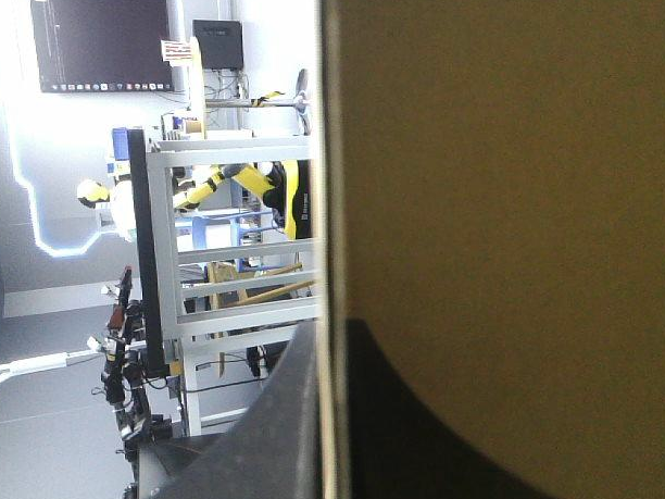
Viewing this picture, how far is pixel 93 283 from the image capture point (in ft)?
17.405

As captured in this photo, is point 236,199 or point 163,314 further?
point 236,199

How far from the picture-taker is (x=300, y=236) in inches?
135.53

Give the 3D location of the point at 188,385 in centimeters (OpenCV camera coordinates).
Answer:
(-51.7, 48.7, 196.7)

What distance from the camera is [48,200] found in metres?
5.018

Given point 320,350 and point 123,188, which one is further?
point 123,188

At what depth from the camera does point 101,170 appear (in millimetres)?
5099

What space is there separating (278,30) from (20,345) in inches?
136.00

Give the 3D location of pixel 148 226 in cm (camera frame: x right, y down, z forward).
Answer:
(-56.1, -7.0, 163.4)

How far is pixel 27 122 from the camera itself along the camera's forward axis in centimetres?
480.5

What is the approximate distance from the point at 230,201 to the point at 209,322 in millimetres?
3003

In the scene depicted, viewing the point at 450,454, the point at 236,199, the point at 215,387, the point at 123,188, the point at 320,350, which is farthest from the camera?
the point at 236,199

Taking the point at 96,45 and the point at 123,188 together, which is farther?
the point at 96,45

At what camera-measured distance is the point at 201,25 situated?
194.63 inches

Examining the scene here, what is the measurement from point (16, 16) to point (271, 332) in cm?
421.7

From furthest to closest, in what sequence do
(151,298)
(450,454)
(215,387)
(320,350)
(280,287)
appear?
(280,287) → (215,387) → (151,298) → (320,350) → (450,454)

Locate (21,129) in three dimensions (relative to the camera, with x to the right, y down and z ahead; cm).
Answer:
(-280.1, -108.0, 480.4)

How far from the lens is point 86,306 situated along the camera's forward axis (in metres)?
5.271

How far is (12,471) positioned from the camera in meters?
3.198

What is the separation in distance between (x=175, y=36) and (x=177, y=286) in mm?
4061

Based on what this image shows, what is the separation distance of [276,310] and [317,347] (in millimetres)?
1905

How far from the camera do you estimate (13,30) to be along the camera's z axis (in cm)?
460.5

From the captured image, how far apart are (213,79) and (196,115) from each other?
1.996 metres
